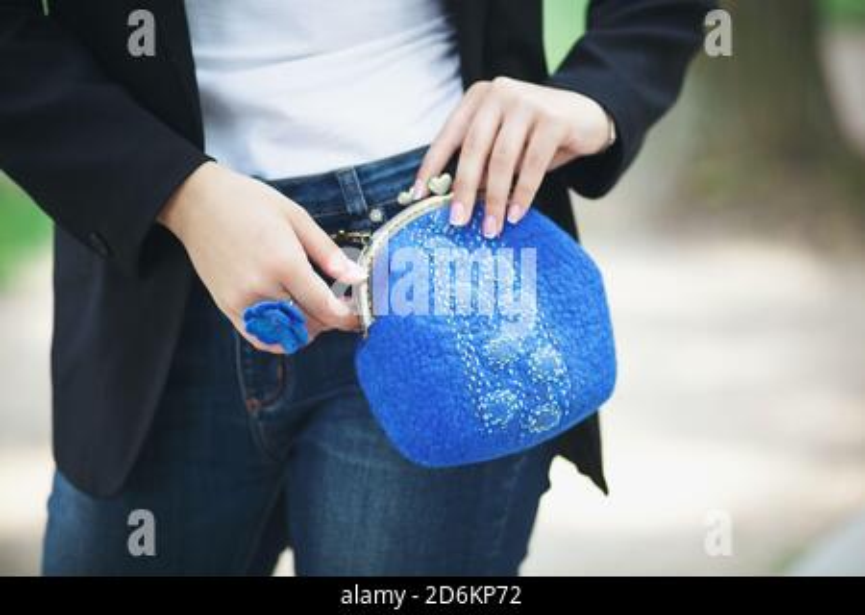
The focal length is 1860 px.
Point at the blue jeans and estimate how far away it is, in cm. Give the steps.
Location: (293, 456)
Edges: (54, 491), (550, 444)
Apparent size = sqrt((550 - 54)^2 + (491 - 444)^2) = 498 px
Real size ≈ 37.0 cm
Distance from the camera = focal length * real size / apparent size = 1860 * 37.0 / 498 = 138.2 cm
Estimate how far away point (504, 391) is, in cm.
123.9
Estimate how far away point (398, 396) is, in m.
1.244
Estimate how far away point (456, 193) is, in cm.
126.2
